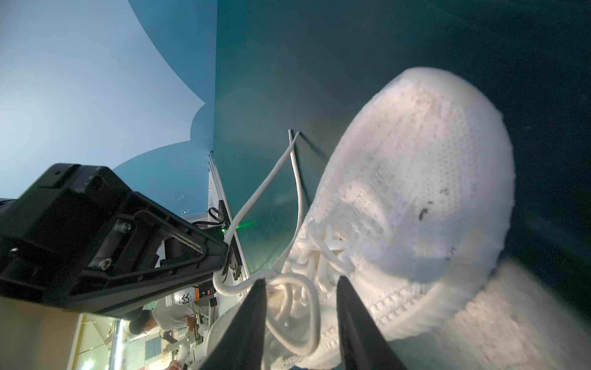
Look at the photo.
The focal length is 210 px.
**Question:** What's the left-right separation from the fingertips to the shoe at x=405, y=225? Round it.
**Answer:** Right by 5 cm.

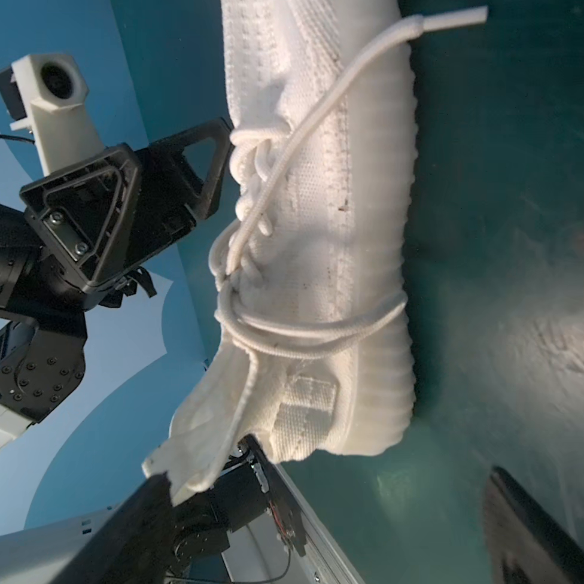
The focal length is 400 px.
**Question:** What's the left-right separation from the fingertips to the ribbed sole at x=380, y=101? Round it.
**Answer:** Right by 2 cm.

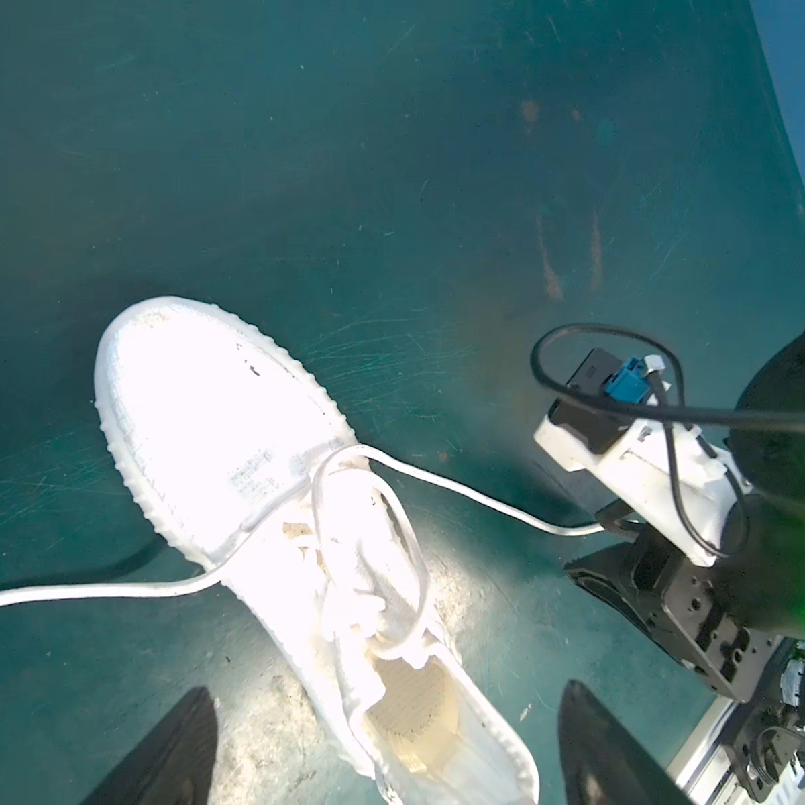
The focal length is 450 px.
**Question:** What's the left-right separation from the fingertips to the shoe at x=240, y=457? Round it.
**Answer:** Left by 6 cm.

